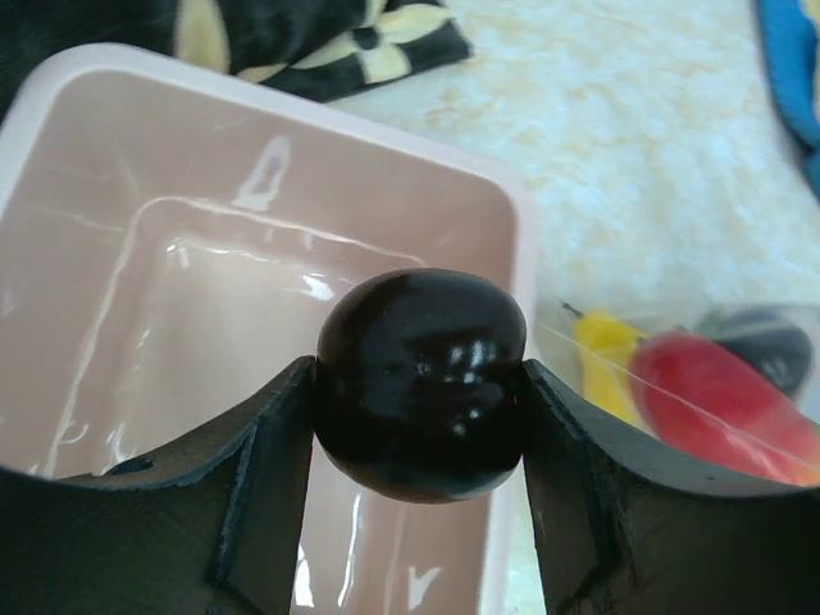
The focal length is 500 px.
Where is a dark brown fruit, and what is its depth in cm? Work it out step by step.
Location: (422, 346)
Edges: (413, 501), (424, 268)
Size in pixels = √((424 − 413)² + (501 − 268)²) = 233 px
True size ≈ 5.8 cm
Distance from the camera = focal length × true size ÷ size in pixels = 500 × 5.8 ÷ 233 = 12.4 cm
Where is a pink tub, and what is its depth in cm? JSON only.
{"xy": [320, 109], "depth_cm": 22.8}
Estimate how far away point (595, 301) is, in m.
0.40
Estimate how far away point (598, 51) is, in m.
0.47
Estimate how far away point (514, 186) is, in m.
0.23
